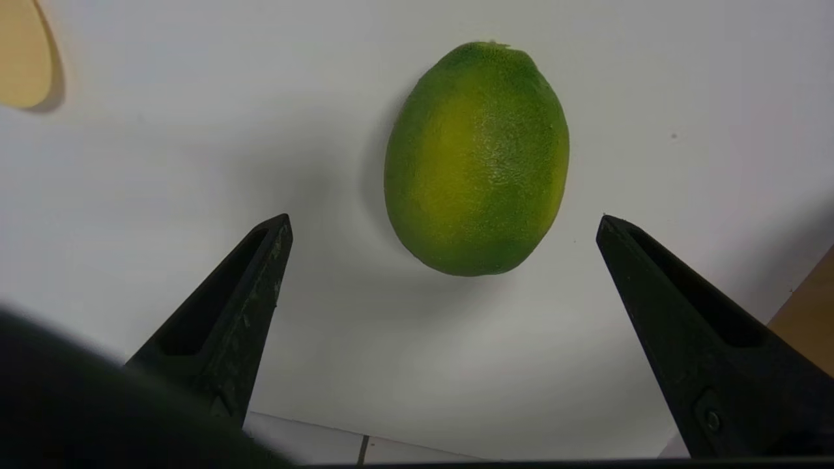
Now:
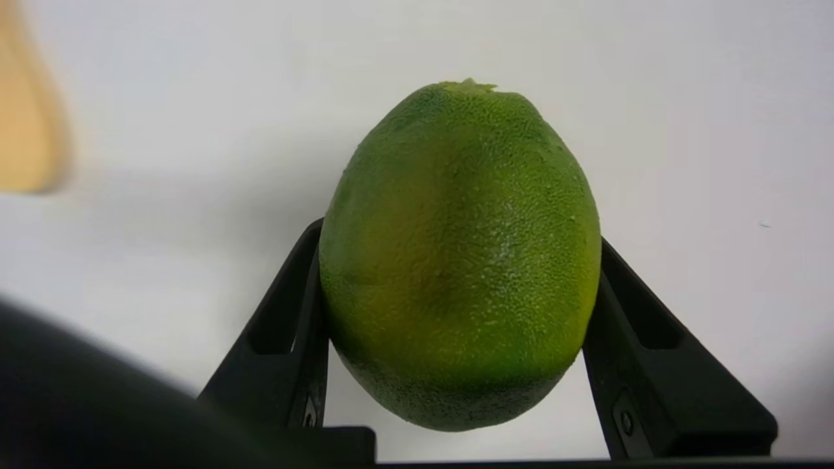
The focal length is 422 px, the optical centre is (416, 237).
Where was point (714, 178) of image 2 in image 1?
[636, 80]
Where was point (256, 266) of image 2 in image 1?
[235, 172]
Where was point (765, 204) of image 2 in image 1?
[679, 106]
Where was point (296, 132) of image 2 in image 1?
[265, 40]
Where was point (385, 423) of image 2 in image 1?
[357, 318]
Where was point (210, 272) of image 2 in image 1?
[193, 179]
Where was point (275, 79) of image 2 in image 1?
out of view
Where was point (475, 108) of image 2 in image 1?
moved
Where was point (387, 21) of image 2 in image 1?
out of view
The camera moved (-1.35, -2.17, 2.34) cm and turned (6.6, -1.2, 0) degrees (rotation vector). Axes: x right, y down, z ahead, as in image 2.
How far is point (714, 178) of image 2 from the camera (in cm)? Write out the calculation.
Match in image 1: (636, 80)
Lens distortion: small
With the camera's turn undone = (636, 80) rotated by (-6.6, 1.2, 0) degrees = (639, 132)
Disparity in x = 639 - 714 = -75 px
Pixels from centre = 639 - 416 = 223 px
Depth = (focal length * move right - pixels from centre * move ahead) / disparity = (422 * (-1.35) - 223 * 2.34) / (-75) = (-569.7 - 521.82) / (-75) = -1091.52 / (-75) = 14.6 cm
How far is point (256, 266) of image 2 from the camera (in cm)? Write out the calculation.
Match in image 1: (235, 172)
Lens distortion: small
With the camera's turn undone = (235, 172) rotated by (-6.6, 1.2, 0) degrees = (247, 221)
Disparity in y = 221 - 266 = -45 px
Pixels from centre = 221 - 237 = -16 px
Depth = (focal length * move down - pixels from centre * move ahead) / disparity = (422 * (-2.17) - (-16) * 2.34) / (-45) = (-915.74 - (-37.44)) / (-45) = -878.3 / (-45) = 19.5 cm
